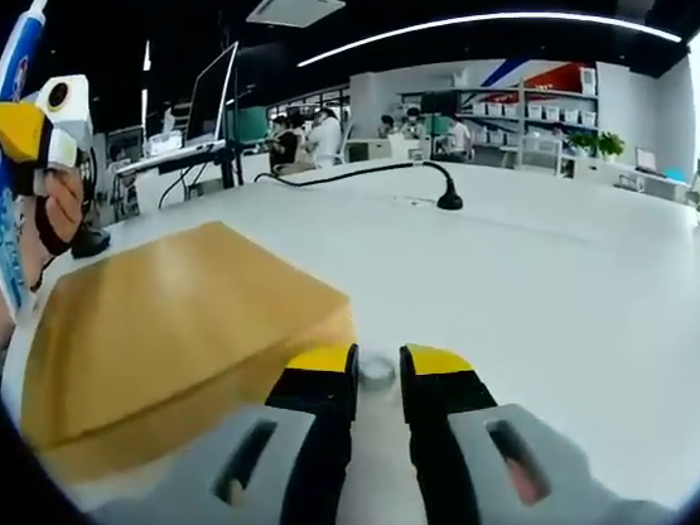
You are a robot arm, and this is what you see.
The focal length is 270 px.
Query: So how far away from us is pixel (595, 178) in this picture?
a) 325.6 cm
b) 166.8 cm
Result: b
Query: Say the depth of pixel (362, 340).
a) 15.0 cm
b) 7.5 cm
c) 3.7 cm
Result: a
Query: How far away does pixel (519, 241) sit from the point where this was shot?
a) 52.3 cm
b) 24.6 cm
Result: b
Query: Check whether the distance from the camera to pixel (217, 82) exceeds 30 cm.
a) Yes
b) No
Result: a
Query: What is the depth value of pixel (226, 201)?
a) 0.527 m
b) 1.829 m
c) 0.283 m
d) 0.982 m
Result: a
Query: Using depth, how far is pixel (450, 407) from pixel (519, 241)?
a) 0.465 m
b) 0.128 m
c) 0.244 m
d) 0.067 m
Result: c
